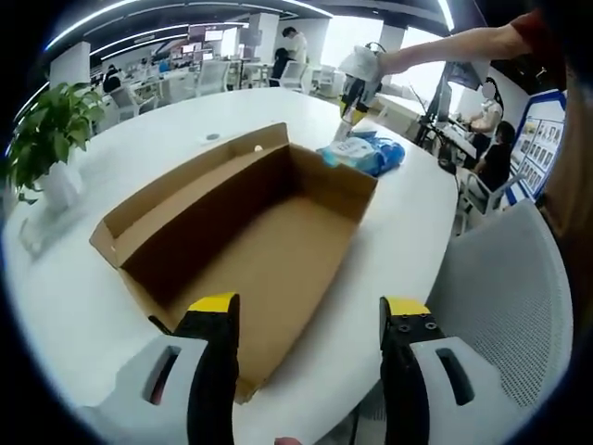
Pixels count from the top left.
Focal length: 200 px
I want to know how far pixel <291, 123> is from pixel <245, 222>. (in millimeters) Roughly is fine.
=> 445 millimetres.
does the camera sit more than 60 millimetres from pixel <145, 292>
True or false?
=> True.
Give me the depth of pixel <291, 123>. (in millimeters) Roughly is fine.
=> 595 millimetres.
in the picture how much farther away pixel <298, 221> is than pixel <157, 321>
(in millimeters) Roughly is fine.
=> 200 millimetres.
